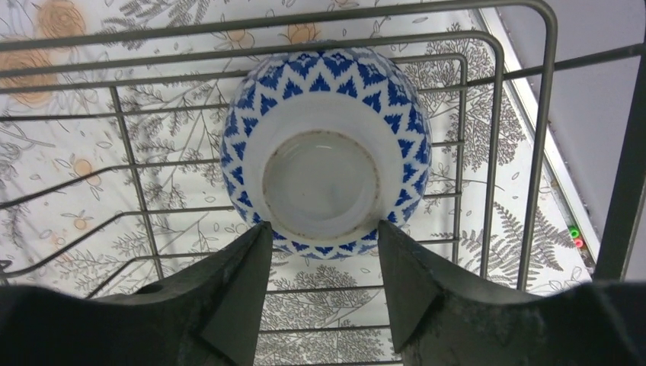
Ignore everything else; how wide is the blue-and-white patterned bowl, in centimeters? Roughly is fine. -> 10 cm.
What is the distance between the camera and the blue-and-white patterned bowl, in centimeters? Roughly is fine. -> 14 cm.
